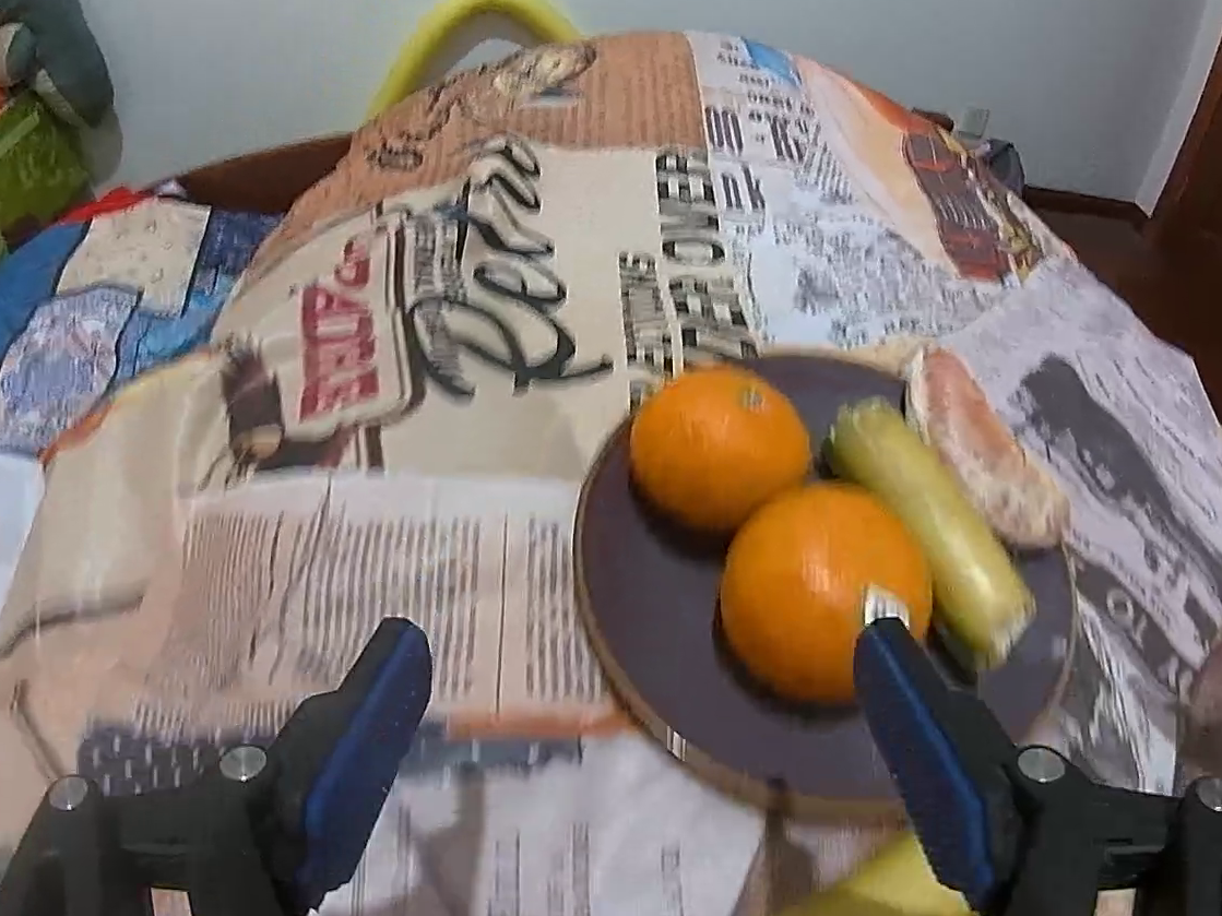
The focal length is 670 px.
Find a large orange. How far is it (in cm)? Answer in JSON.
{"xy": [804, 568], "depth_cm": 18.1}
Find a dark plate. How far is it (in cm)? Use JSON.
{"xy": [645, 578], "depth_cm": 22.4}
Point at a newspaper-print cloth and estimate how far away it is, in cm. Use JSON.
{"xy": [561, 228], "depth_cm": 42.4}
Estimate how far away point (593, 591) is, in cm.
21.3
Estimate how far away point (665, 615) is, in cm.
21.8
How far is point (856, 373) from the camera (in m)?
0.29
